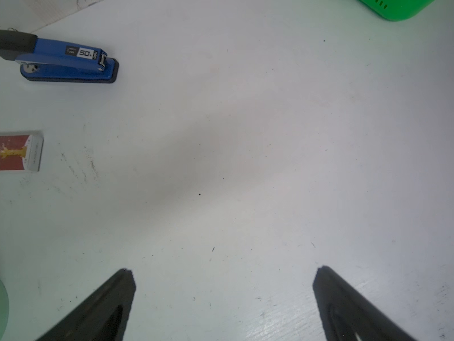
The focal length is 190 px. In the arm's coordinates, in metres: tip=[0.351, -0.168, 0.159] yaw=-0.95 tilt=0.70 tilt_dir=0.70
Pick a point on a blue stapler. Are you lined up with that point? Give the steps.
Blue stapler: pixel (51, 60)
Spot straight below the gripper: (233, 239)
Error right in the image ≈ -0.247 m
Error up in the image ≈ 0.222 m
Image right, in the arm's axes = (cos(yaw), sin(yaw)) = (cos(-0.95), sin(-0.95)) = (0.582, -0.813)
Image up, in the arm's axes = (-sin(yaw), cos(yaw)) = (0.813, 0.582)
Move = error right * image right + error up * image up = -0.247 * (0.582, -0.813) + 0.222 * (0.813, 0.582) = (0.037, 0.330) m
New position = tip + move = (0.351, -0.168) + (0.037, 0.330) = (0.388, 0.162) m
Length of the move = sqrt(0.037^2 + 0.330^2) = 0.332 m
Lined up (within 0.02 m)? 0.332 >= 0.02, so no
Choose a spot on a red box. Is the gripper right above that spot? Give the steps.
Red box: pixel (4, 160)
Spot straight below the gripper: (233, 239)
Error right in the image ≈ -0.316 m
Error up in the image ≈ 0.097 m
Image right, in the arm's axes = (cos(yaw), sin(yaw)) = (cos(-0.95), sin(-0.95)) = (0.582, -0.813)
Image up, in the arm's axes = (-sin(yaw), cos(yaw)) = (0.813, 0.582)
Move = error right * image right + error up * image up = -0.316 * (0.582, -0.813) + 0.097 * (0.813, 0.582) = (-0.105, 0.313) m
New position = tip + move = (0.351, -0.168) + (-0.105, 0.313) = (0.246, 0.145) m
Length of the move = sqrt((-0.105)^2 + 0.313^2) = 0.330 m
Lined up (within 0.02 m)? 0.330 >= 0.02, so no
